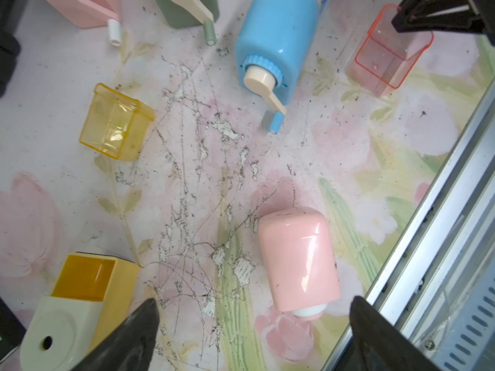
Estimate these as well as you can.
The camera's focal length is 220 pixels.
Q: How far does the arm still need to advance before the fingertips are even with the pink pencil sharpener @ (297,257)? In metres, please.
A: 0.057 m
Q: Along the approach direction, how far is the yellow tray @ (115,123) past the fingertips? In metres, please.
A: 0.184 m
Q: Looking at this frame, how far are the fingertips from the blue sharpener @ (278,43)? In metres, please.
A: 0.158 m
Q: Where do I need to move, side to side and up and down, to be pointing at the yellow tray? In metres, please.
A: left by 0.155 m / up by 0.039 m
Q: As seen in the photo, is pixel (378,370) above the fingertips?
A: no
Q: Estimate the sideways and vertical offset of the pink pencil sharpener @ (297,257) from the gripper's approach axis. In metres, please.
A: right by 0.031 m / down by 0.025 m
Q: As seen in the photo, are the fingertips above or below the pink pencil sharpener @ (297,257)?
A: below
